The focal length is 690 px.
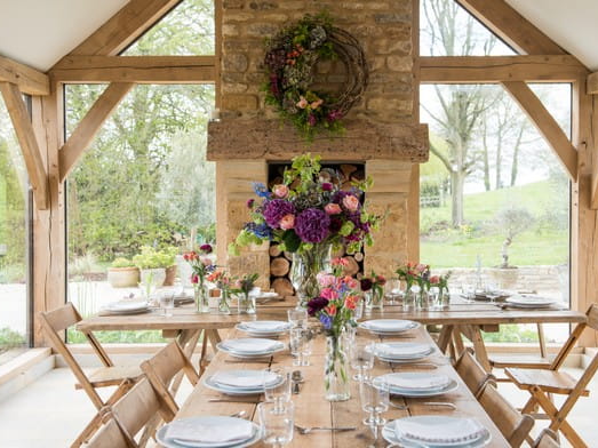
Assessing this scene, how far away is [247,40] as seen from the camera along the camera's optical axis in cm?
517

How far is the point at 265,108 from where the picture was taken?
5.17 metres

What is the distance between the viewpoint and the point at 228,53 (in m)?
5.18

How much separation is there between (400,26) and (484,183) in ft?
5.29

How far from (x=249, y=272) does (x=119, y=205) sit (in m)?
1.58

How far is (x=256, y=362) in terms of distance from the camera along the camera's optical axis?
2.63m

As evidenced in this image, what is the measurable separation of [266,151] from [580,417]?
280 cm

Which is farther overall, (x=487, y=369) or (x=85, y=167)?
(x=85, y=167)

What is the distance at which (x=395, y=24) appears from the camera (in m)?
5.15

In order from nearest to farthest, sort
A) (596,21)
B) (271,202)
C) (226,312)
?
(271,202) → (226,312) → (596,21)

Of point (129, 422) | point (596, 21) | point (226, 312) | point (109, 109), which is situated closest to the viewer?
point (129, 422)

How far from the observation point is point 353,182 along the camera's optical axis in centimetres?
338

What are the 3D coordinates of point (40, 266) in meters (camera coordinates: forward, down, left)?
(5.84, 0.36, 2.17)

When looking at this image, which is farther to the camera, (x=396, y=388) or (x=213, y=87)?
(x=213, y=87)

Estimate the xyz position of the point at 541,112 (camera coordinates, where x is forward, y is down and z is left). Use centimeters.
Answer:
(567, -93, -202)

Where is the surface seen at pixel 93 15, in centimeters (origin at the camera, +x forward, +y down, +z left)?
(560, -169, 167)

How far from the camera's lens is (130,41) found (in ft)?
19.5

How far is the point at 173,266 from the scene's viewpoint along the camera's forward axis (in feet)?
19.7

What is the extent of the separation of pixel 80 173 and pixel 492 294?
12.1 ft

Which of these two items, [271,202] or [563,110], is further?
[563,110]

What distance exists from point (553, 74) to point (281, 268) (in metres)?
2.79

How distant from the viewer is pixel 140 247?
19.7 ft

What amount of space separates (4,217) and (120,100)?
1350mm
